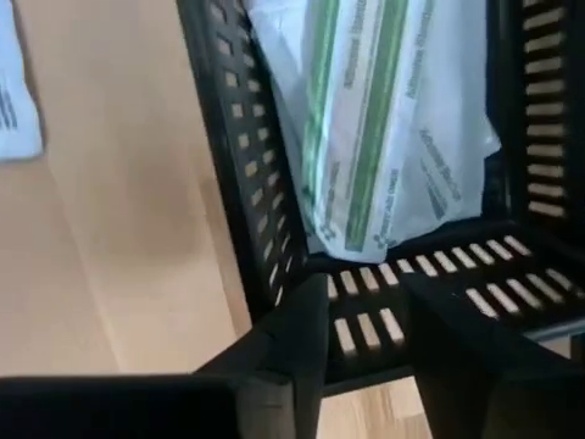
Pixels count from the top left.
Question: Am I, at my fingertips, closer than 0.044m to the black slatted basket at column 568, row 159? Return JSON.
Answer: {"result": false}

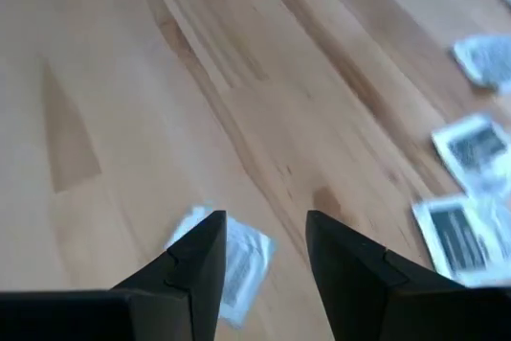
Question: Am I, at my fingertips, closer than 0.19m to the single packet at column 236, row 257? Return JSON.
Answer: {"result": true}

